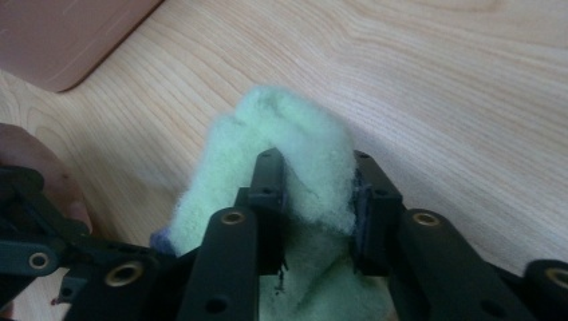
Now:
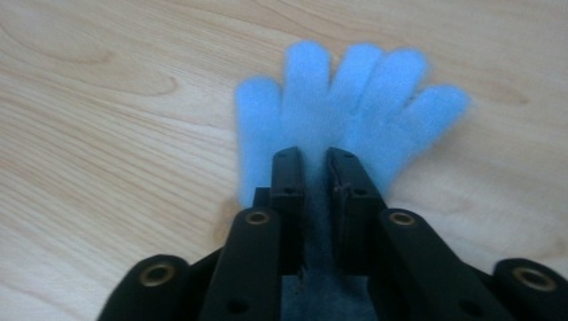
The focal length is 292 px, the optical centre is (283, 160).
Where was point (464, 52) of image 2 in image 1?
out of view
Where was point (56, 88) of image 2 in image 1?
[438, 36]
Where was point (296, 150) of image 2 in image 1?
moved
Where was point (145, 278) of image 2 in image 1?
on the gripper
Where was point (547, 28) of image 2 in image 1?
out of view
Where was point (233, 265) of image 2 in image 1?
on the gripper
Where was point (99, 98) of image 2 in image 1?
[494, 48]
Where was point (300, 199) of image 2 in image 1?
on the gripper
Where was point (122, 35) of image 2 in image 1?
out of view
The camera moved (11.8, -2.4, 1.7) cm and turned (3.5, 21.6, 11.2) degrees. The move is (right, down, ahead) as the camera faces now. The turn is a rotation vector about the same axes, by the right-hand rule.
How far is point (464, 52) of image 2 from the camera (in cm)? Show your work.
Match in image 1: out of view, so can't triangulate
Depth by eye: about 13.8 cm
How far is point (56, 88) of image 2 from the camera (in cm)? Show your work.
Match in image 1: (438, 36)
Lens distortion: small
With the camera's turn undone = (438, 36) rotated by (-3.5, -21.6, -11.2) degrees = (293, 53)
Shift in x = 293 - 56 = 237 px
Pixels from centre = 293 - 283 = 10 px
Depth = (focal length * move right - pixels from centre * move ahead) / shift = (292 * 11.8 - 10 * 1.7) / 237 = (3445.6 - 17) / 237 = 3428.6 / 237 = 14.5 cm
